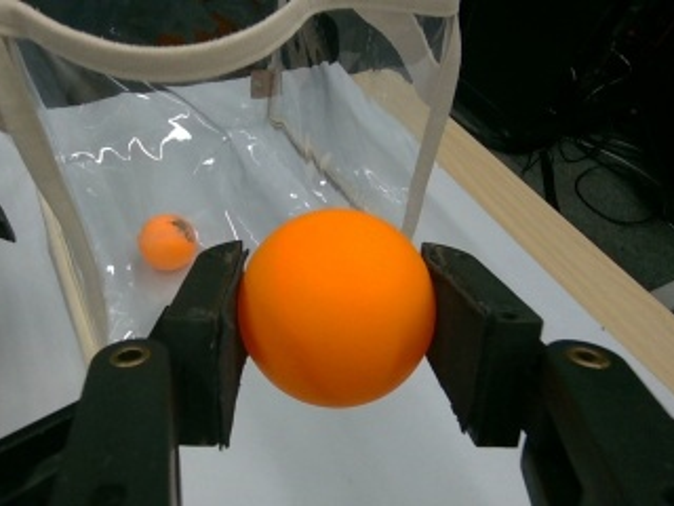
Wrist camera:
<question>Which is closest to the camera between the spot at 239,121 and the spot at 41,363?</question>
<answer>The spot at 41,363</answer>
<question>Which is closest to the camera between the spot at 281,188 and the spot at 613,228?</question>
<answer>The spot at 281,188</answer>
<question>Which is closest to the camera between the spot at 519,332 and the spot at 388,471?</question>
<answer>The spot at 519,332</answer>
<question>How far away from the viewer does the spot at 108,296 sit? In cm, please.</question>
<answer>30.3 cm</answer>
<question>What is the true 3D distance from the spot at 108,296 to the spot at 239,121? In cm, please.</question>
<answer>22.3 cm</answer>
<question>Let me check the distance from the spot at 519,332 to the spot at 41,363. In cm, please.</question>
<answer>29.1 cm</answer>
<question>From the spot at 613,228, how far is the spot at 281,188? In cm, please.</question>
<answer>138.8 cm</answer>
